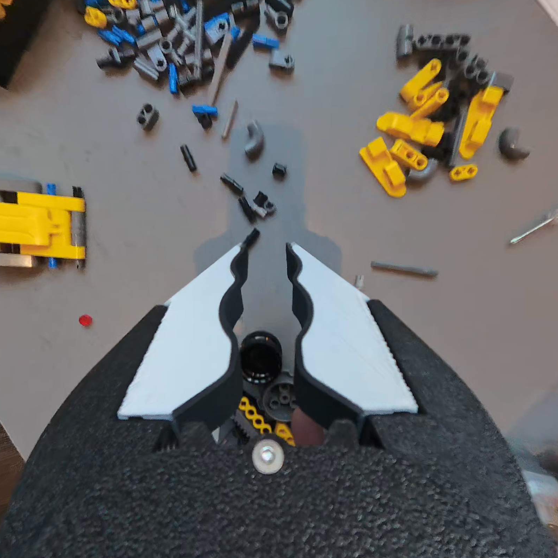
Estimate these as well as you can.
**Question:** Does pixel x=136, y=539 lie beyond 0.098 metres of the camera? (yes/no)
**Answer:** no

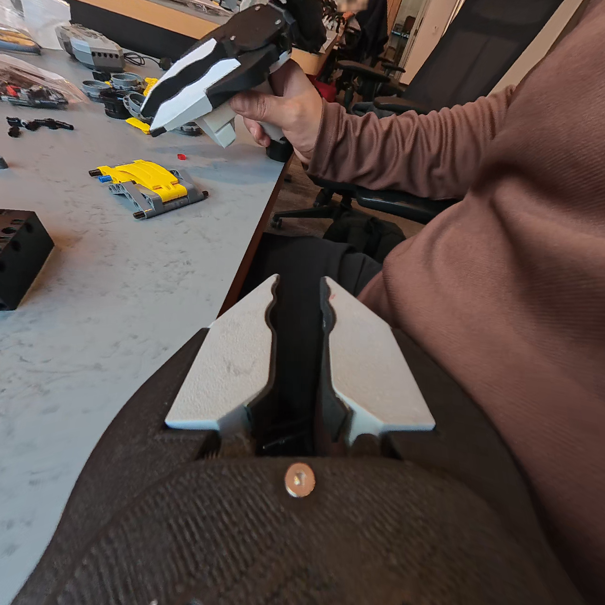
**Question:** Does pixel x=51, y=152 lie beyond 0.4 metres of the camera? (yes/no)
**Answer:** no

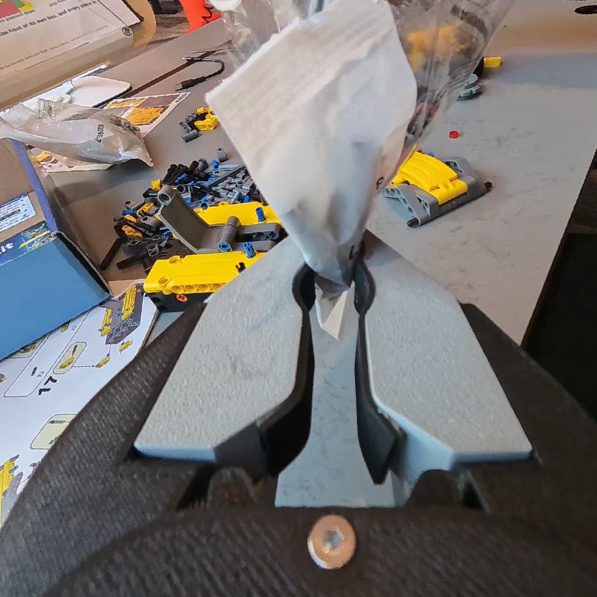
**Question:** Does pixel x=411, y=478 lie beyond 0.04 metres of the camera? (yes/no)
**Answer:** yes

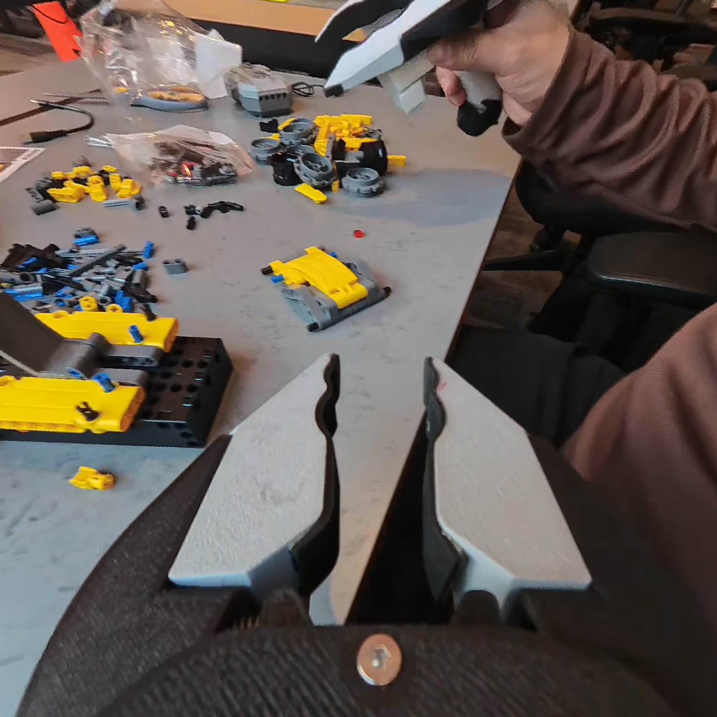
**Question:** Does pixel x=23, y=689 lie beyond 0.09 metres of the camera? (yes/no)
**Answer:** yes

